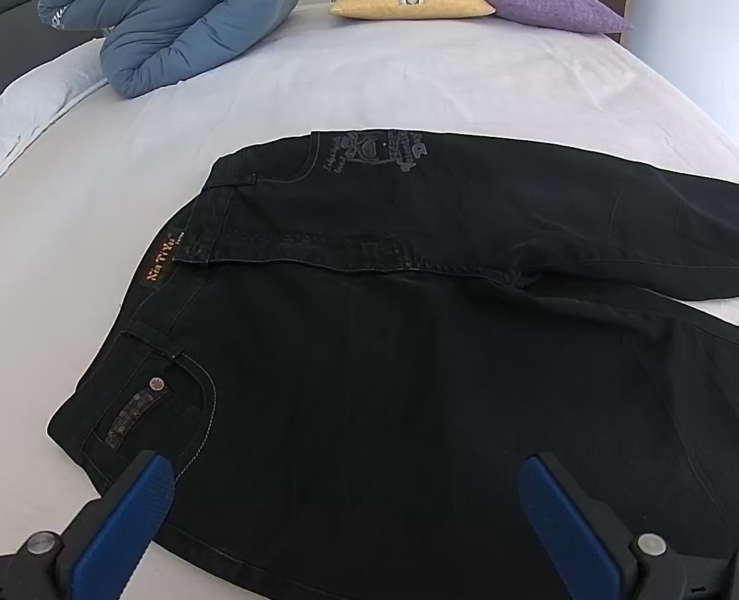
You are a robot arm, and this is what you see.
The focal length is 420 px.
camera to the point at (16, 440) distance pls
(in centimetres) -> Roughly 20.6 cm from the viewpoint.
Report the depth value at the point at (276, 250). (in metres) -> That's 0.280 m.
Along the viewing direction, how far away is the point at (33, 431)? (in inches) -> The depth is 8.3 in.
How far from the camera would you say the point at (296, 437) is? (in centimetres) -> The point at (296, 437) sits about 19.7 cm away.
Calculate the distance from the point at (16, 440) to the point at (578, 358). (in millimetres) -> Looks like 370 mm.
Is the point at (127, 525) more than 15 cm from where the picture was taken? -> no
